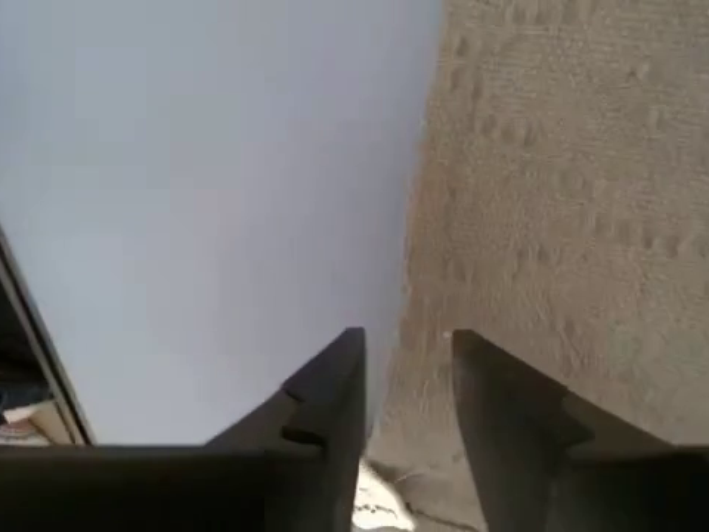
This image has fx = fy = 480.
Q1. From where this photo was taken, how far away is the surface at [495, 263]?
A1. around 14.8 centimeters

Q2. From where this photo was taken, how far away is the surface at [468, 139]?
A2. around 14.0 centimeters

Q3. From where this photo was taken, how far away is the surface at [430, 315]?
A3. around 16.2 centimeters

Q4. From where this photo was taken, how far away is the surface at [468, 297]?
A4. around 15.5 centimeters

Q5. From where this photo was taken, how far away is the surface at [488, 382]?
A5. around 8.0 centimeters

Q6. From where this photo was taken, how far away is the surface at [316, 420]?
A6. around 6.4 centimeters

